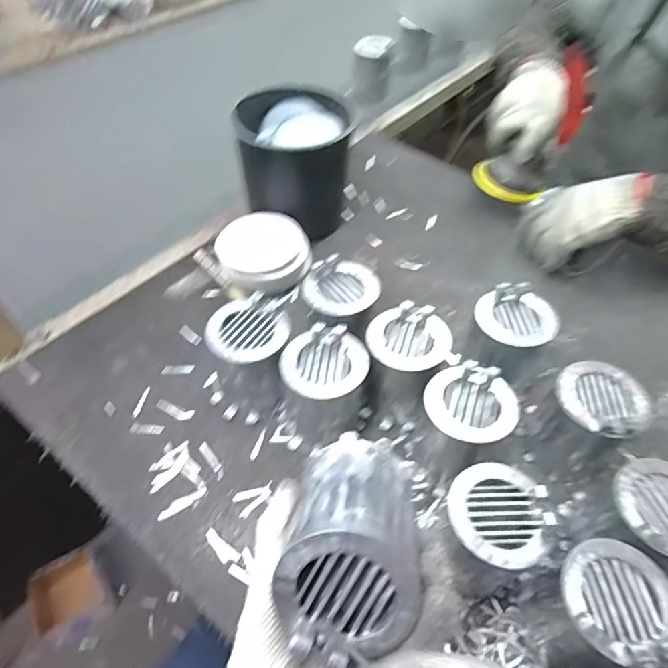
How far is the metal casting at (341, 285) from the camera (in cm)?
56.7
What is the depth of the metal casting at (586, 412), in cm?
52.5
